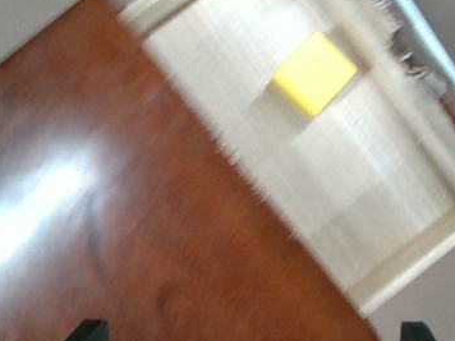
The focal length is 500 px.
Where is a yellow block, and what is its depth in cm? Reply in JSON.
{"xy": [313, 74], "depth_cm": 50.8}
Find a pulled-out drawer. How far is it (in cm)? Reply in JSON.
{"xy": [385, 193], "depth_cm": 59.4}
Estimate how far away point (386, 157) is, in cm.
59.3
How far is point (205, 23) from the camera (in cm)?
56.7
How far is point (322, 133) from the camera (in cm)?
58.4
